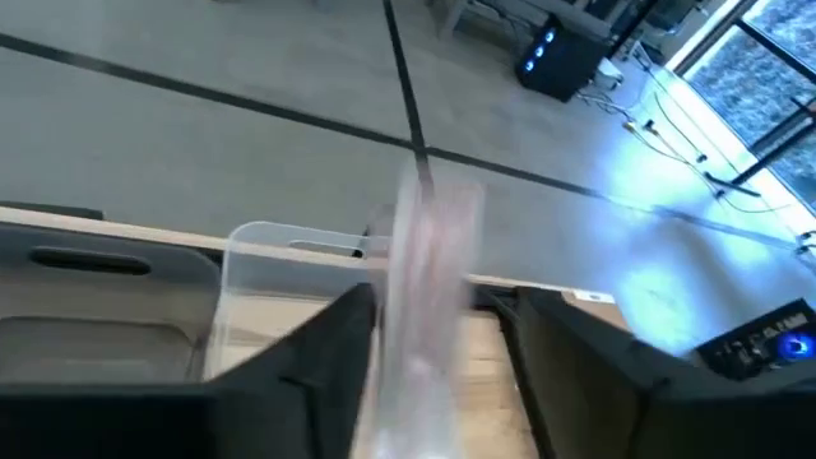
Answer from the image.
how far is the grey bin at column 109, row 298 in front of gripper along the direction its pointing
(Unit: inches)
5.8 in

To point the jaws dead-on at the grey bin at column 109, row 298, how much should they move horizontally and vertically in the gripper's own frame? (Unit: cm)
21.2 cm to the left and 8.4 cm down

